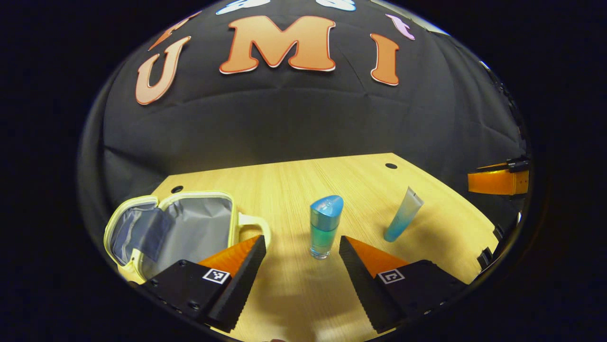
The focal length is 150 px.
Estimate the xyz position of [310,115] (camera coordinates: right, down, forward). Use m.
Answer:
(0.026, -0.226, 0.477)

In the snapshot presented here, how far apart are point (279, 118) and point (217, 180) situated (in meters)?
0.335

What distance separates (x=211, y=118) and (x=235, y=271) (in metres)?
0.525

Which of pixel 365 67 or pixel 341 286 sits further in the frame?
pixel 365 67

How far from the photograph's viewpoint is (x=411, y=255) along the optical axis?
0.659 feet

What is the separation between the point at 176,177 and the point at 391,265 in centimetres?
78.9

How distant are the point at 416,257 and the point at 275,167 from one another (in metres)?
0.539

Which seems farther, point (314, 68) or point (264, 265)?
point (314, 68)

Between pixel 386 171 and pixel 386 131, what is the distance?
23.0 cm

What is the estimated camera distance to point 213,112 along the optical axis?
407 mm

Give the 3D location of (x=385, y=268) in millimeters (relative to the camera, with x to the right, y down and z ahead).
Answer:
(57, 73, 72)

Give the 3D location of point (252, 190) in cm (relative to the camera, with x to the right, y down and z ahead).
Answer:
(-15.2, 5.6, 43.7)

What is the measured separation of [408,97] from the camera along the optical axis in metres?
0.486

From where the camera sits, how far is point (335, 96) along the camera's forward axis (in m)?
0.452

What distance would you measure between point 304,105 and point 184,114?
43.1 centimetres

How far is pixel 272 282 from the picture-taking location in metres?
0.184

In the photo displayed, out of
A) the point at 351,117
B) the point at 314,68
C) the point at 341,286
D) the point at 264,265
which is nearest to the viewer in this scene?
the point at 341,286

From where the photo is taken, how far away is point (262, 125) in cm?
47.8

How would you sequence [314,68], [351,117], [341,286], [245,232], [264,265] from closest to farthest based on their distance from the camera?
[341,286]
[264,265]
[245,232]
[314,68]
[351,117]

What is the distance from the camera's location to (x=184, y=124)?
40.1cm

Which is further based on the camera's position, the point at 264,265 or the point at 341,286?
the point at 264,265

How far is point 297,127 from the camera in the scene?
496 millimetres

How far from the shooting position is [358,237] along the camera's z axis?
26.5 centimetres
